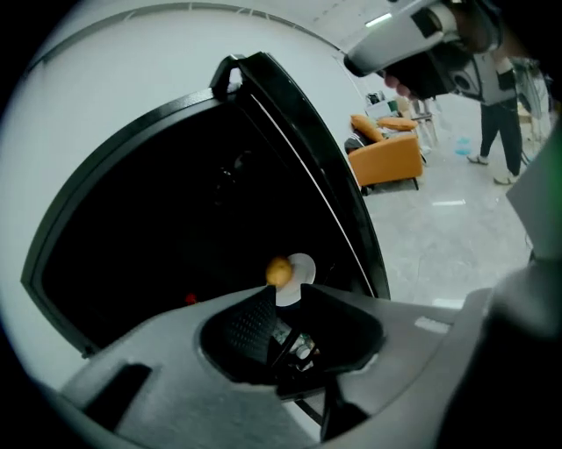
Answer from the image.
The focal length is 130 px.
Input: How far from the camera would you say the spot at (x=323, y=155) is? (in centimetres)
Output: Approximately 15.8 cm.
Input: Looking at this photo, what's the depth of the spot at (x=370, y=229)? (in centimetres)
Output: About 22.2 cm from the camera.
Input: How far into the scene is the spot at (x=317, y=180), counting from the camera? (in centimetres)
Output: Depth: 17.9 cm.
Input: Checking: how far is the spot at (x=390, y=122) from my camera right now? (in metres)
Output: Estimated at 1.232 m.
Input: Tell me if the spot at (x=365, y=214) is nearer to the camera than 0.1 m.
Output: no
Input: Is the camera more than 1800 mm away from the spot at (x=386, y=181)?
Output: no
